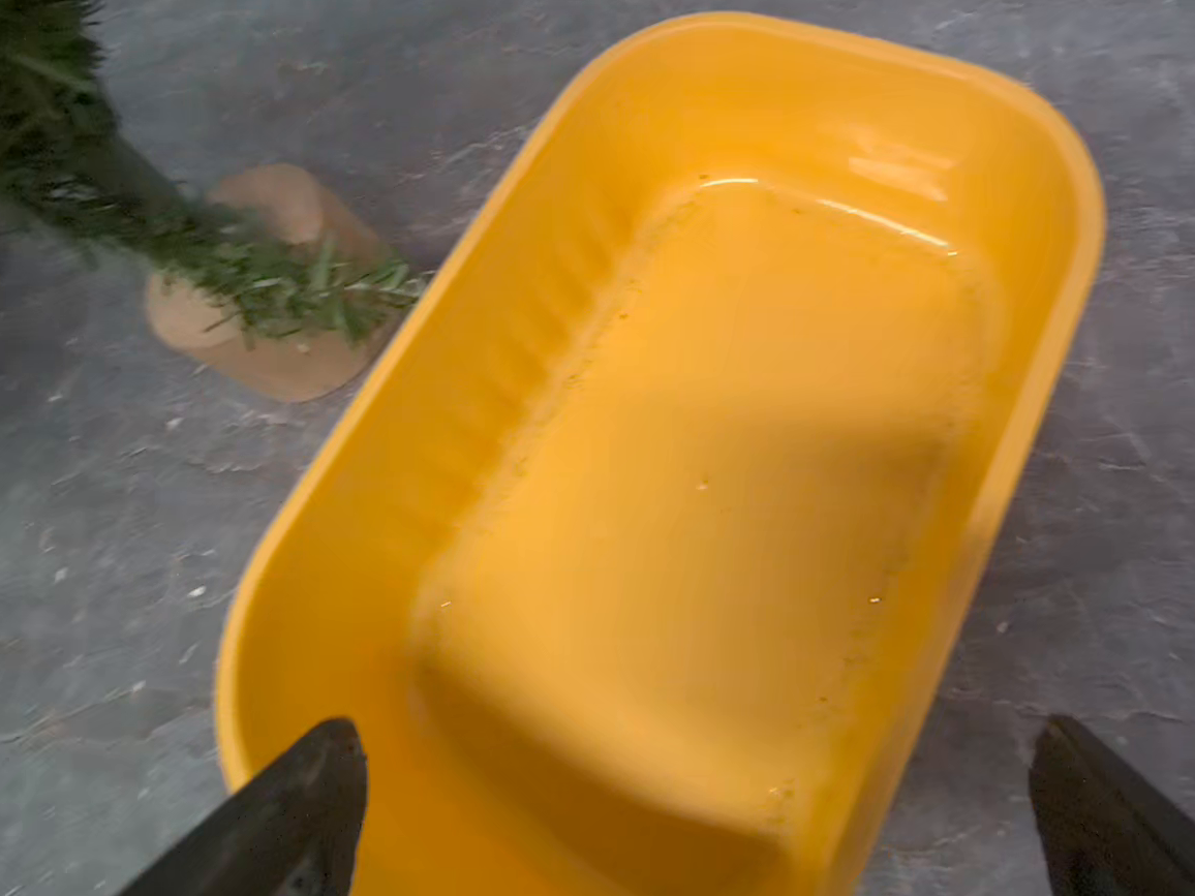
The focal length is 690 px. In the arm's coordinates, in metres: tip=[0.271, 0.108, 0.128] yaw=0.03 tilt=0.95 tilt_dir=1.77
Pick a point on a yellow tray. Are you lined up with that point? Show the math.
Yellow tray: pixel (616, 567)
Going straight down, the gripper lands at: (797, 768)
Offset right in the picture ≈ -0.055 m
Offset up in the picture ≈ 0.055 m
Picture right, in the arm's axes = (cos(yaw), sin(yaw)) = (cos(0.03), sin(0.03)) = (1.000, 0.030)
Picture up, in the arm's axes = (-sin(yaw), cos(yaw)) = (-0.030, 1.000)
Move = offset right * picture right + offset up * picture up = -0.055 * (1.000, 0.030) + 0.055 * (-0.030, 1.000) = (-0.057, 0.053) m
Target = tip + move = (0.271, 0.108) + (-0.057, 0.053) = (0.214, 0.161) m
Length of the move = sqrt((-0.057)^2 + 0.053^2) = 0.078 m
Lined up (within 0.02 m)? 0.078 >= 0.02, so no
